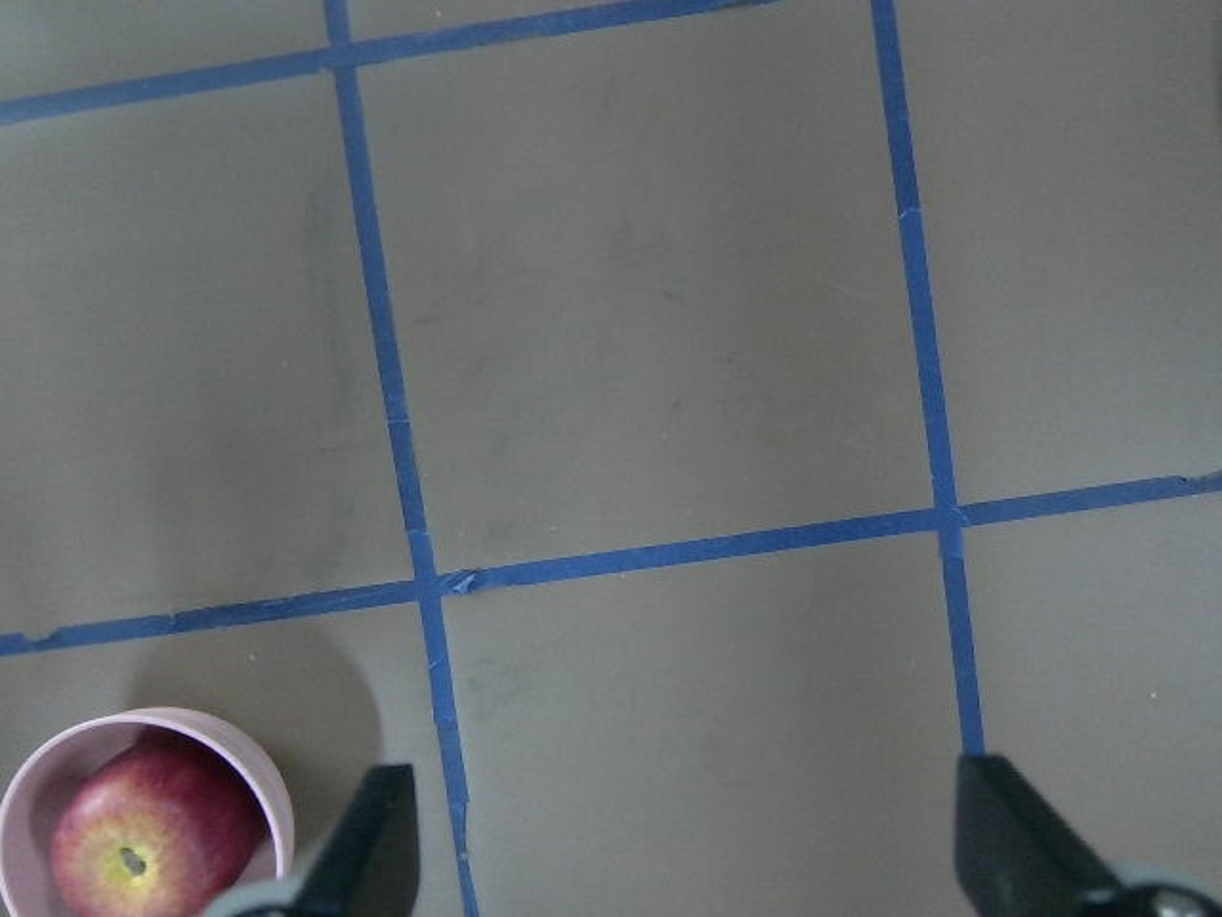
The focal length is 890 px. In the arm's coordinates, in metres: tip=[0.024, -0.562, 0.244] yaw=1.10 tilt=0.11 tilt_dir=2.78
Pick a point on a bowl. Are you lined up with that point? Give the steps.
Bowl: at (65, 763)
Spot straight below the gripper: (654, 592)
Offset right in the image ≈ -0.254 m
Offset up in the image ≈ -0.063 m
Image right, in the arm's axes = (cos(yaw), sin(yaw)) = (cos(1.10), sin(1.10)) = (0.454, 0.891)
Image up, in the arm's axes = (-sin(yaw), cos(yaw)) = (-0.891, 0.454)
Move = offset right × image right + offset up × image up = -0.254 × (0.454, 0.891) + (-0.063) × (-0.891, 0.454) = (-0.059, -0.255) m
New position = tip + move = (0.024, -0.562) + (-0.059, -0.255) = (-0.035, -0.817) m
Length of the move = √((-0.059)² + (-0.255)²) = 0.262 m
Lined up (within 0.02 m)? 0.262 ≥ 0.02, so no
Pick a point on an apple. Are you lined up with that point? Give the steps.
Apple: at (163, 830)
Spot straight below the gripper: (654, 592)
Offset right in the image ≈ -0.198 m
Offset up in the image ≈ -0.082 m
Image right, in the arm's axes = (cos(yaw), sin(yaw)) = (cos(1.10), sin(1.10)) = (0.454, 0.891)
Image up, in the arm's axes = (-sin(yaw), cos(yaw)) = (-0.891, 0.454)
Move = offset right × image right + offset up × image up = -0.198 × (0.454, 0.891) + (-0.082) × (-0.891, 0.454) = (-0.017, -0.214) m
New position = tip + move = (0.024, -0.562) + (-0.017, -0.214) = (0.007, -0.776) m
Length of the move = √((-0.017)² + (-0.214)²) = 0.215 m
Lined up (within 0.02 m)? 0.215 ≥ 0.02, so no
